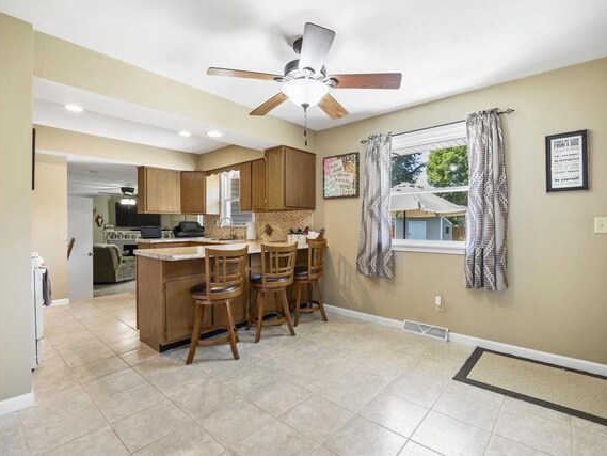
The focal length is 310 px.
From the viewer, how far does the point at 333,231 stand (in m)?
4.10

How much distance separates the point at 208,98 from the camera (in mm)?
3095

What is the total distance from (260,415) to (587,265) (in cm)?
270

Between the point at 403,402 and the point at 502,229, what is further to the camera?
the point at 502,229

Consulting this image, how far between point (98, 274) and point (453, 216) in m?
6.49

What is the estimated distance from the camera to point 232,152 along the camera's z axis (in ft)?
17.1

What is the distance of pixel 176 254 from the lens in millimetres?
2754

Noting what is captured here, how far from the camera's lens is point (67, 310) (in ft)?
14.0

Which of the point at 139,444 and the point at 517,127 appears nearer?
the point at 139,444

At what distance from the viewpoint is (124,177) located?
718 cm

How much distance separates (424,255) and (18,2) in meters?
3.70

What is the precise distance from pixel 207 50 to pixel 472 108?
2.45 metres

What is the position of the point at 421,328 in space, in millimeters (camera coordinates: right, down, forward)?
(1272, 1075, 3238)

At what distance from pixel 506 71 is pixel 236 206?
4501 mm

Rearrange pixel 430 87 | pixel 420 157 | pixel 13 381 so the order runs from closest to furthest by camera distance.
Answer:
pixel 13 381 < pixel 430 87 < pixel 420 157

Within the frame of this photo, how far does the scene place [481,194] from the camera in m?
2.78

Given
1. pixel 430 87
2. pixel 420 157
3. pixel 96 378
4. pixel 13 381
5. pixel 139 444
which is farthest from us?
pixel 420 157

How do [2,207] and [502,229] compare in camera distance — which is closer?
[2,207]

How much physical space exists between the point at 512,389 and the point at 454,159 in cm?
214

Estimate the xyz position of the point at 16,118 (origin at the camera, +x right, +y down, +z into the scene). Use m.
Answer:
(-1.78, -0.68, 1.94)

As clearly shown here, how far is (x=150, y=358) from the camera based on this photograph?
2.70m

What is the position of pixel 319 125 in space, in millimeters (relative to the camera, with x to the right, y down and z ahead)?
(215, -1353, 4027)

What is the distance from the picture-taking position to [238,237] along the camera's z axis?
17.8 ft
